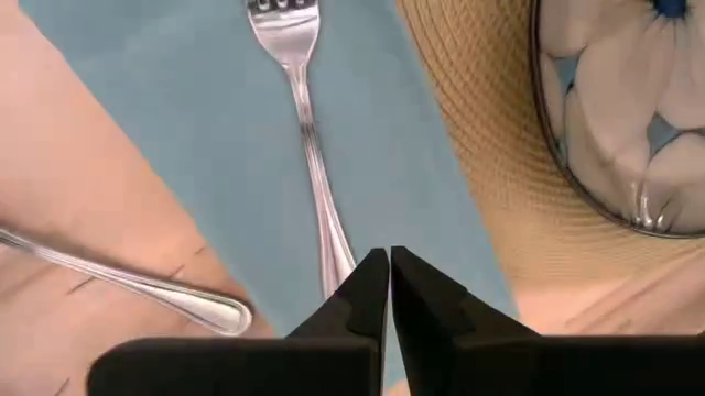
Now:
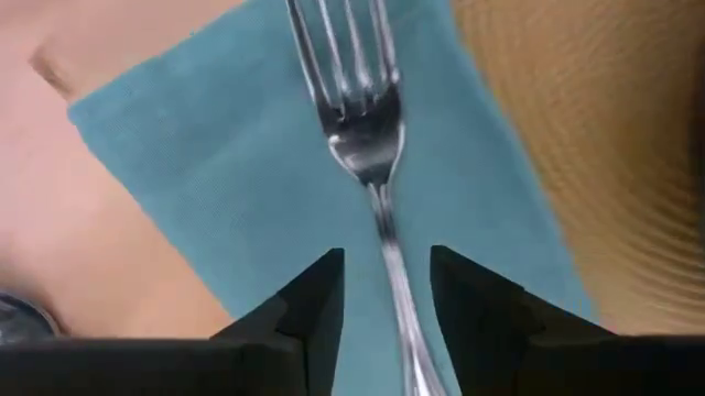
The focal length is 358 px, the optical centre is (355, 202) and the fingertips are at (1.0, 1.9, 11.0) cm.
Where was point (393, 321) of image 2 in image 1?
[311, 202]
